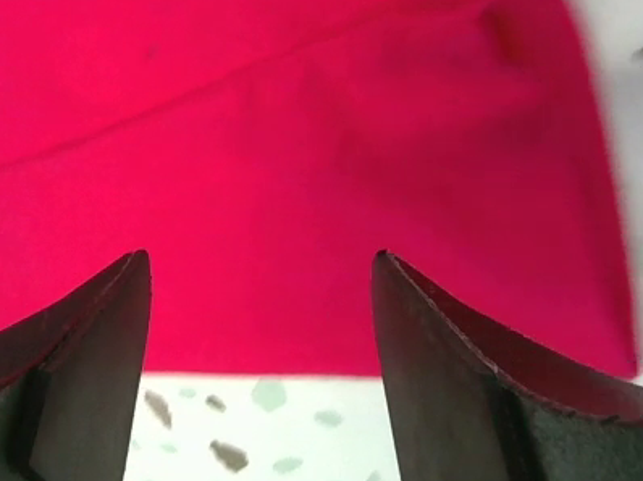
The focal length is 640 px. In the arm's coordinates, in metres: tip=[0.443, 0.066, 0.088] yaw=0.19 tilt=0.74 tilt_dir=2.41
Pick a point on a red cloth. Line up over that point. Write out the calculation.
Red cloth: at (246, 37)
Where the gripper would land: (366, 187)
Error right in the image ≈ -0.044 m
Error up in the image ≈ 0.046 m
Image right, in the arm's axes = (cos(yaw), sin(yaw)) = (cos(0.19), sin(0.19)) = (0.982, 0.189)
Image up, in the arm's axes = (-sin(yaw), cos(yaw)) = (-0.189, 0.982)
Move = error right · image right + error up · image up = -0.044 · (0.982, 0.189) + 0.046 · (-0.189, 0.982) = (-0.052, 0.037) m
Goal = tip + move = (0.443, 0.066) + (-0.052, 0.037) = (0.391, 0.103) m
Length of the move = √((-0.052)² + 0.037²) = 0.064 m
Lined up before moving (within 0.02 m)? 0.064 ≥ 0.02, so no
